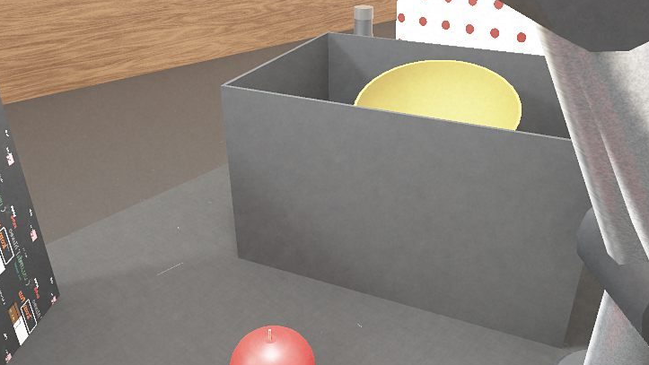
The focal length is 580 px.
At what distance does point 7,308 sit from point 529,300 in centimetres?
50.5

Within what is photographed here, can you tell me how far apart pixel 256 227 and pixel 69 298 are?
0.22 meters

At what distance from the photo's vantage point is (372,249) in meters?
0.61

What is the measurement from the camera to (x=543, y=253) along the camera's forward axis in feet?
1.73

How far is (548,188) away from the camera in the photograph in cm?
49.9

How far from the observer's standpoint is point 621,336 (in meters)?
0.41

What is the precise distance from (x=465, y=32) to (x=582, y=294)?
25.40 inches

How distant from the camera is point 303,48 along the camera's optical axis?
75.3 centimetres

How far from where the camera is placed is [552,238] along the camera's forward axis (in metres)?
0.52

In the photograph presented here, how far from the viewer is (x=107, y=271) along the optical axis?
0.69 metres

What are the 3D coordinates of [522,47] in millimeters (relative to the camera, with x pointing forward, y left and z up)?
(1061, -368, 251)

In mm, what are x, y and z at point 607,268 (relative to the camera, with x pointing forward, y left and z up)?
(402, -201, -61)

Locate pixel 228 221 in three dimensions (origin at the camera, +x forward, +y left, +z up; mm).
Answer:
(786, 130, -54)

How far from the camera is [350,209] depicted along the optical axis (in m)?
0.60

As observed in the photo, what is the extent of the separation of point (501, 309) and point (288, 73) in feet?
1.25

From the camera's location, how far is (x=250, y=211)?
2.188 feet
